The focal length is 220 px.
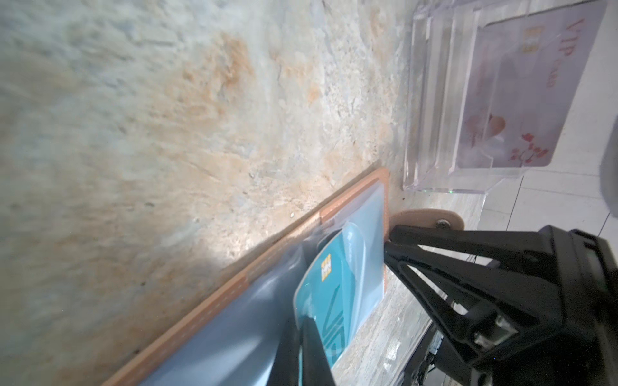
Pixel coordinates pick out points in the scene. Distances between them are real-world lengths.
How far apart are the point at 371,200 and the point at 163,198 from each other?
106mm

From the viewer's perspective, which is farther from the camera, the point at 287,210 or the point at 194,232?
the point at 287,210

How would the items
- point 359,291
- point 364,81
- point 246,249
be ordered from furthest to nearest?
1. point 359,291
2. point 364,81
3. point 246,249

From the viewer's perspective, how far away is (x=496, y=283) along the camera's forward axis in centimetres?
11.8

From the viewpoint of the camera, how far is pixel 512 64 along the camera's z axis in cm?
13.3

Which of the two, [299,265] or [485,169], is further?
[485,169]

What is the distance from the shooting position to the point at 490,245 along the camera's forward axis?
5.07 inches

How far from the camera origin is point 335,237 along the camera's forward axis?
0.111 metres

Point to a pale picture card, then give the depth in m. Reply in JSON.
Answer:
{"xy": [535, 84], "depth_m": 0.133}

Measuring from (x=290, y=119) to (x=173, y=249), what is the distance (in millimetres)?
55

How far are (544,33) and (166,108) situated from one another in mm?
198

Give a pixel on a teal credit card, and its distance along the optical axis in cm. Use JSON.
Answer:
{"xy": [331, 293], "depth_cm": 11.5}

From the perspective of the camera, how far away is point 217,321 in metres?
0.076

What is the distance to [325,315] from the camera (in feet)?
0.377

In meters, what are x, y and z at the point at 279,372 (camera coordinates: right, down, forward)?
(-0.006, 0.047, 0.063)

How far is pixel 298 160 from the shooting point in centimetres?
8.6

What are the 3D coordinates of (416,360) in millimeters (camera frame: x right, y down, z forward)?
(172, 215, 314)

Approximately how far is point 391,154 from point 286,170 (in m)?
0.081

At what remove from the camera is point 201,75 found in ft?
0.188

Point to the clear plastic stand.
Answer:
(435, 100)
